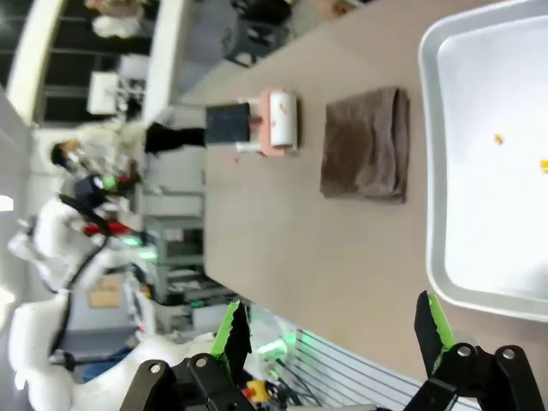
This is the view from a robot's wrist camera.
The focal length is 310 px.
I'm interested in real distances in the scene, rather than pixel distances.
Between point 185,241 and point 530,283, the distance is 2.35 m.
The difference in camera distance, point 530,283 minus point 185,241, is -2.15 m.
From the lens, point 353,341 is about 0.46 m away.
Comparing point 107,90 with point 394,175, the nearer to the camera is point 394,175.
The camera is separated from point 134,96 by 4.43 m.
